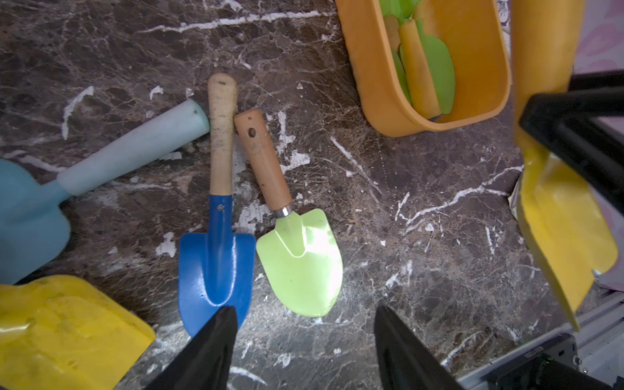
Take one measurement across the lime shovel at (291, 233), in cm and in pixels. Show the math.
Real size ≈ 18.9 cm
Endpoints: (243, 112), (324, 315)
Size in the image = sqrt((324 - 243)^2 + (315 - 112)^2) = 219 px
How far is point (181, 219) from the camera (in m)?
0.184
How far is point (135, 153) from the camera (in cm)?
15.6
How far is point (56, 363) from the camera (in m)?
0.152
